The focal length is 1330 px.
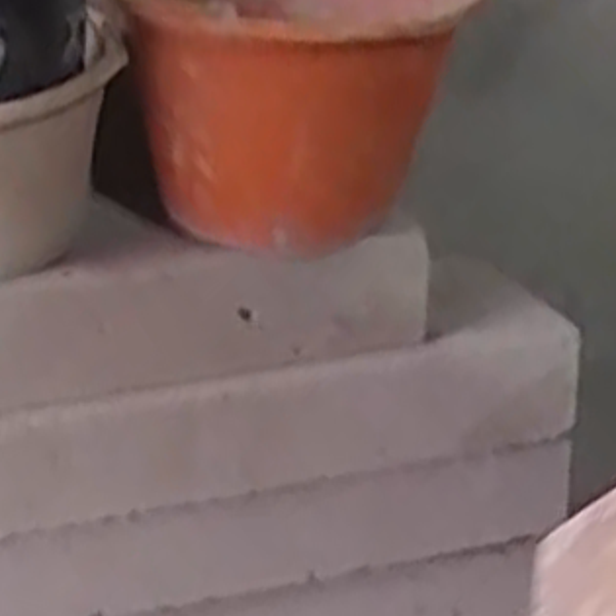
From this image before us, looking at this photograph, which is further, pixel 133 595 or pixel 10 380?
pixel 133 595

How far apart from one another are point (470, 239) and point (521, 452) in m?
0.258

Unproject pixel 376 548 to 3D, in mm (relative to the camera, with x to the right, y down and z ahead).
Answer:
(58, 208, 1163)

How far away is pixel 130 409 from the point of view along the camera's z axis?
102.7 centimetres

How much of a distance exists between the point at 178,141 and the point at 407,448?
332 mm

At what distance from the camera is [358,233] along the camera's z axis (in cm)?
103.8

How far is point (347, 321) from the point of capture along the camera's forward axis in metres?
1.091

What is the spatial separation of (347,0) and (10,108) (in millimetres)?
376

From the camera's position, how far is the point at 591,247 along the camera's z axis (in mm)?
1362

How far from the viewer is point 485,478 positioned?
3.854 ft

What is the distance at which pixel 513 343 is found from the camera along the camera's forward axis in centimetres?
114.7

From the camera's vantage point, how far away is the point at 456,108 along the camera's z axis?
129.2 cm

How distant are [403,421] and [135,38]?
1.264 ft

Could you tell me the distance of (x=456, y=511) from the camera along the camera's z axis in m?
1.178

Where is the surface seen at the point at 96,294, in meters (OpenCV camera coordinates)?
(-0.160, -0.010, 1.003)

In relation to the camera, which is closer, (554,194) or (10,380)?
(10,380)

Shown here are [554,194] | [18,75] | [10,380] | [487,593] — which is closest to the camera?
[18,75]

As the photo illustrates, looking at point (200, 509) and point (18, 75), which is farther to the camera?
point (200, 509)

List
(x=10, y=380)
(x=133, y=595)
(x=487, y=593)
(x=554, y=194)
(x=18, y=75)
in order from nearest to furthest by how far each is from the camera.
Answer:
(x=18, y=75), (x=10, y=380), (x=133, y=595), (x=487, y=593), (x=554, y=194)

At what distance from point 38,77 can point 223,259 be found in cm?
22.5

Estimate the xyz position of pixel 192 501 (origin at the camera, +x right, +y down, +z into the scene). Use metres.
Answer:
(-0.093, 0.157, 1.076)

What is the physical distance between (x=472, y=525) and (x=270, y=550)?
187 mm

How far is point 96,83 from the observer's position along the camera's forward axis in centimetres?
94.1
